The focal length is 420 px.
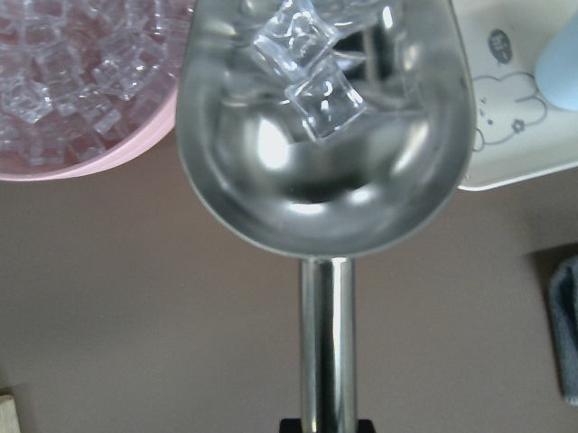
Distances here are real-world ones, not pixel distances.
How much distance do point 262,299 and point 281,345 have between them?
0.037 m

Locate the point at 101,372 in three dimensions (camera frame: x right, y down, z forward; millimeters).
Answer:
(-142, 119, 315)

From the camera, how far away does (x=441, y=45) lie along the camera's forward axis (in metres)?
0.142

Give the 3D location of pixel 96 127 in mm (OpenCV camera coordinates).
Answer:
(-127, -58, 274)

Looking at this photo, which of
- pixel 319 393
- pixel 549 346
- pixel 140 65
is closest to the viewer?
pixel 319 393

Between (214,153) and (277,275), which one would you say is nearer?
(214,153)

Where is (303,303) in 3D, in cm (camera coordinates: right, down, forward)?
(0.4, 2.4, 11.2)

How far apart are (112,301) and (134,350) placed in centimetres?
4.0

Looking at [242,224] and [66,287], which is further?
[66,287]

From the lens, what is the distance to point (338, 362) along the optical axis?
10.5 cm

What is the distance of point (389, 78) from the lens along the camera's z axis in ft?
0.445

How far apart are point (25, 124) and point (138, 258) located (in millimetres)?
119

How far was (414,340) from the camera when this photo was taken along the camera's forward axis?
307 millimetres

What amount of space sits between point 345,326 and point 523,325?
257 mm

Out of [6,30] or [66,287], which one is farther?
[66,287]

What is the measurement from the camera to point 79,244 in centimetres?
32.3

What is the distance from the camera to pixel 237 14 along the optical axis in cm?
13.6

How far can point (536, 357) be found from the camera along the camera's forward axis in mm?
303

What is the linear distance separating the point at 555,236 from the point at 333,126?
0.846ft

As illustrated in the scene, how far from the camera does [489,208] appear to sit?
311 millimetres

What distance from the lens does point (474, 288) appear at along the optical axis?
1.010ft

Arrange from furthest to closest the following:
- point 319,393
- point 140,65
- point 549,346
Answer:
point 549,346, point 140,65, point 319,393

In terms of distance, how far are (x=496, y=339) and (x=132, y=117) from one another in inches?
11.76
